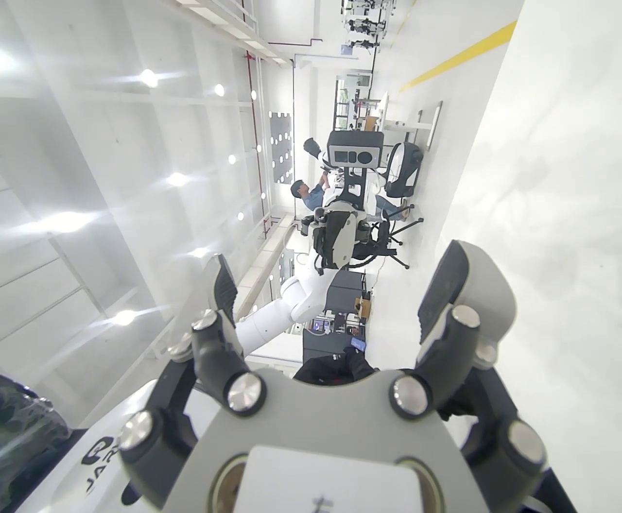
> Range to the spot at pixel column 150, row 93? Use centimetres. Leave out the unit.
344
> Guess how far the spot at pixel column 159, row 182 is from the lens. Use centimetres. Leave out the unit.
371
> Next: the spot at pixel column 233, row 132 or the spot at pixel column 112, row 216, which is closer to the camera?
spot at pixel column 112, row 216
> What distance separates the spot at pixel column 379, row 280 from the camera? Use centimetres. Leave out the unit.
435
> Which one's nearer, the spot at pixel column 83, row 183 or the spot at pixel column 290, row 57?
spot at pixel column 83, row 183
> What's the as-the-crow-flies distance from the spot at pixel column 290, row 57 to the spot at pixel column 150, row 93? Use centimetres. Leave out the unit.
398
